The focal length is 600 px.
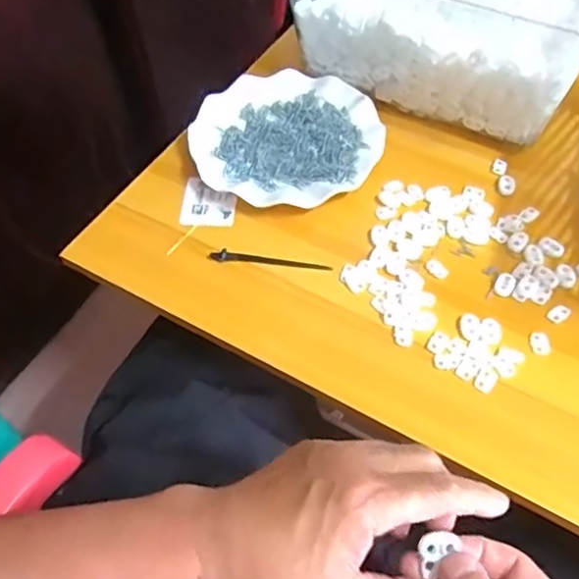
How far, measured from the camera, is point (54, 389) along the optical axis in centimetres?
100.7

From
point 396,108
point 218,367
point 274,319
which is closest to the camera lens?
point 274,319

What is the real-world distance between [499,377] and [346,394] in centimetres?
11.7

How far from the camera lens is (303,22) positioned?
59.4 centimetres

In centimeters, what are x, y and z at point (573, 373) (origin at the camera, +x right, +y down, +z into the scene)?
(21.8, 6.4, 45.4)

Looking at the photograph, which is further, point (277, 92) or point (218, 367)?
point (277, 92)

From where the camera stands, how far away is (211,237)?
54.1cm

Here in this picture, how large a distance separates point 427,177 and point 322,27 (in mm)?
178

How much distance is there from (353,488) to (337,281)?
9.76 inches

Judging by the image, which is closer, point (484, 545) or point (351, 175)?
point (484, 545)

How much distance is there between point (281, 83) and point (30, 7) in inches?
13.78

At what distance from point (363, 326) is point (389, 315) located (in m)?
0.023

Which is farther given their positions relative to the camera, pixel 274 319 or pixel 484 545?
pixel 274 319

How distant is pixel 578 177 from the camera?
0.571m

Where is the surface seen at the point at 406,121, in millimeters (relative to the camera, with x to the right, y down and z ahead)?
(121, -173, 618)

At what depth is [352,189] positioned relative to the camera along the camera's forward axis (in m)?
0.557

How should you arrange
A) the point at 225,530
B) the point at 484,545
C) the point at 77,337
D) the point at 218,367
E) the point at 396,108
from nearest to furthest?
the point at 225,530
the point at 484,545
the point at 218,367
the point at 396,108
the point at 77,337

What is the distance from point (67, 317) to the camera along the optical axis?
1.043 metres

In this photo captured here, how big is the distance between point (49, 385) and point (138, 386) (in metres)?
0.538

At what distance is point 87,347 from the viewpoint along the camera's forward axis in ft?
3.376

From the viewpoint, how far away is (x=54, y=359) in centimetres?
102.2

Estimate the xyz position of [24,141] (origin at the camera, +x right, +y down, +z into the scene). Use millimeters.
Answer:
(-359, -200, 820)

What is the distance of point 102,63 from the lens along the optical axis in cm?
85.9
